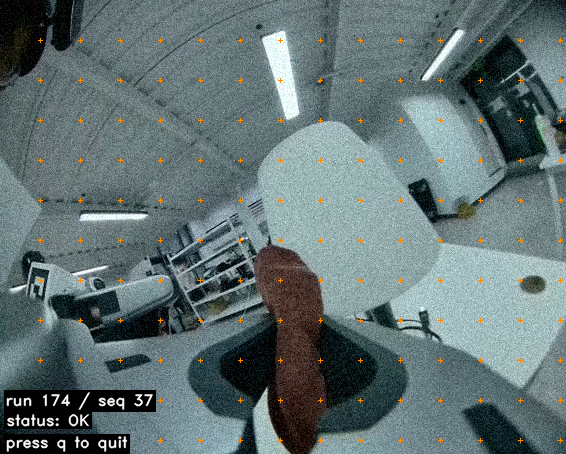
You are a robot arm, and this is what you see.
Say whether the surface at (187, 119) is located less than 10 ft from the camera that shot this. yes
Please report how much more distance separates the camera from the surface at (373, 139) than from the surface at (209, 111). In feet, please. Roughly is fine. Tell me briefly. Close to 5 ft.
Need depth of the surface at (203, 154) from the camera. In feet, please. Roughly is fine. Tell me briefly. Maybe 8 ft.
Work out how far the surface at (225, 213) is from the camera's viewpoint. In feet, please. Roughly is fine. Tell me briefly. The surface at (225, 213) sits about 20 ft away.
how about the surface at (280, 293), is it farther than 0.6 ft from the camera no
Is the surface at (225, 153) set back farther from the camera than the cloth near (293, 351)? yes
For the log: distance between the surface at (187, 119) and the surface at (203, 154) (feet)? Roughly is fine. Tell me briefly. Somewhere around 3 ft.
